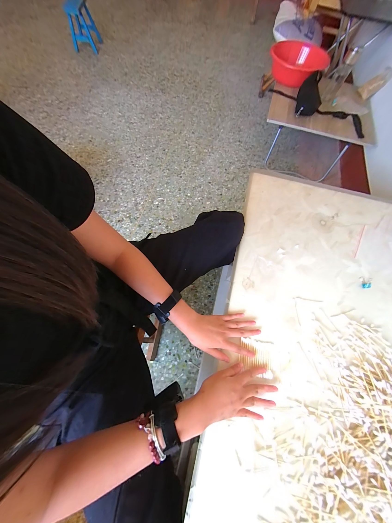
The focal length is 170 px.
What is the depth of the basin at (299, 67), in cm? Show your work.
Opposite edges: (271, 62), (330, 62)
True size: about 40.1 cm
Size in the image = 330 - 271 = 59 px
Distance from the camera = focal length * true size / size in the image = 170 * 40.1 / 59 = 115.5 cm
